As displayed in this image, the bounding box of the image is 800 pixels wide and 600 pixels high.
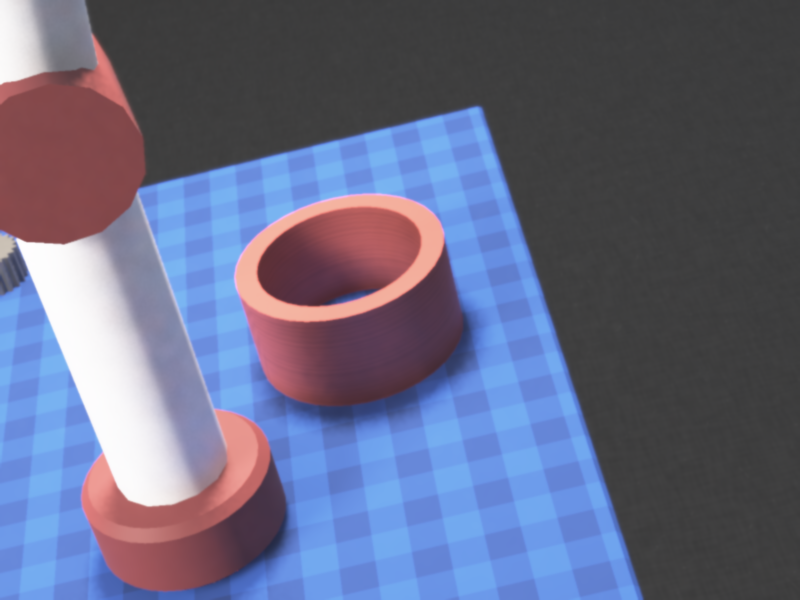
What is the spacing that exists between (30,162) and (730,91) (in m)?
1.918

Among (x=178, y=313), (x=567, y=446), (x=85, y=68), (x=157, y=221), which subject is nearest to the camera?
(x=85, y=68)

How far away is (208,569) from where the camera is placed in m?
0.671

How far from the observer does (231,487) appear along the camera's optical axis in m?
0.671

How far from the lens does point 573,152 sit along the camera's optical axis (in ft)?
7.653

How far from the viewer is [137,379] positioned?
0.635 metres

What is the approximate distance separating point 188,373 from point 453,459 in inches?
4.91

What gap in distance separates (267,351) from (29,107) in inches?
9.00

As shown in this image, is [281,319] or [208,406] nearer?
[208,406]

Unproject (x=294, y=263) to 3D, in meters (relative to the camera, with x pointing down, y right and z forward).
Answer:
(-0.017, -0.050, 0.799)

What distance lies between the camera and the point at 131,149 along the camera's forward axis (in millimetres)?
575

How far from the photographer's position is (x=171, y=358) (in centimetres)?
64.0

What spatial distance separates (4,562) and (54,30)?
0.853ft

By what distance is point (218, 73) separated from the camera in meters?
2.740

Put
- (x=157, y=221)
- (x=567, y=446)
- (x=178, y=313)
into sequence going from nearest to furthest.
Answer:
(x=178, y=313) < (x=567, y=446) < (x=157, y=221)

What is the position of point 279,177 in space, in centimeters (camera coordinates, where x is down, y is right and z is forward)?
(-6.6, -6.5, 92.3)

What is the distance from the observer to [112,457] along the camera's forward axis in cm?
66.4

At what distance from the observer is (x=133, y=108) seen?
2.703 meters

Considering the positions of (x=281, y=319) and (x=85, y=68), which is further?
(x=281, y=319)

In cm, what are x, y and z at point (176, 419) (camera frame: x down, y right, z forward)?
(4.6, -8.5, 65.1)

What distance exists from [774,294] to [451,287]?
1.299 metres

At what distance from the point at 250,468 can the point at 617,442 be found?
120.8 centimetres

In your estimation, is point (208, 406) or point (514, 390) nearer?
point (208, 406)
